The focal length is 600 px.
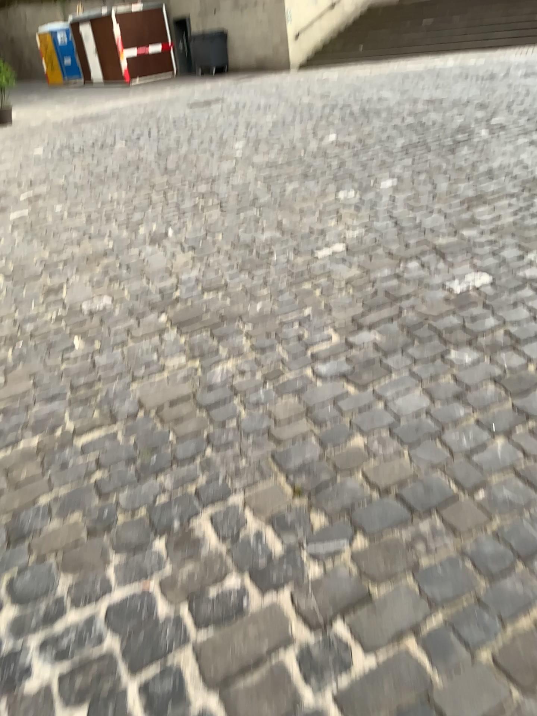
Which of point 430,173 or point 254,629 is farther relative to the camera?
point 430,173

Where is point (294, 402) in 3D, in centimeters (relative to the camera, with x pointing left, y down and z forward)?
(-9, 18, 232)

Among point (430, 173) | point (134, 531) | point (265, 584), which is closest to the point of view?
point (265, 584)

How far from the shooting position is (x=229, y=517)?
1.86 metres

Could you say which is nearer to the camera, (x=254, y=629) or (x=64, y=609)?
(x=254, y=629)

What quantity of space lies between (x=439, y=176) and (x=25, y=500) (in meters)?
3.89

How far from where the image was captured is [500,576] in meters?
1.53

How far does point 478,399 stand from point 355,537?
763mm

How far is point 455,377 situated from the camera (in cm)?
229

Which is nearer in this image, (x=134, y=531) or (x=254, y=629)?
(x=254, y=629)

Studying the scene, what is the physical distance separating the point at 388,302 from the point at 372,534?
146 cm

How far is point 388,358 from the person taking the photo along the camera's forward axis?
248cm

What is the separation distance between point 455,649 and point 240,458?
3.08ft

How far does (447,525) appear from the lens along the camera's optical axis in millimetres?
1698

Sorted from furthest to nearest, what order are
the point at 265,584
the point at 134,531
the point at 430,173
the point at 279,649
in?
1. the point at 430,173
2. the point at 134,531
3. the point at 265,584
4. the point at 279,649

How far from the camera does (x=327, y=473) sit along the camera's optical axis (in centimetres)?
196

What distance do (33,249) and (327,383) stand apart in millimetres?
3076

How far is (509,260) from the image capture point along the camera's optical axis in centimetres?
313

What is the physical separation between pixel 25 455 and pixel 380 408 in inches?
53.6

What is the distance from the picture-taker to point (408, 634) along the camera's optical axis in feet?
4.69

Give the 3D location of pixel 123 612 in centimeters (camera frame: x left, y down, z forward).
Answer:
(40, 71, 164)

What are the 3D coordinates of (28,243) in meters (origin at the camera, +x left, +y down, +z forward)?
(1.89, -0.88, 4.68)

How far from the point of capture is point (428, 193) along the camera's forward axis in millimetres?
4344
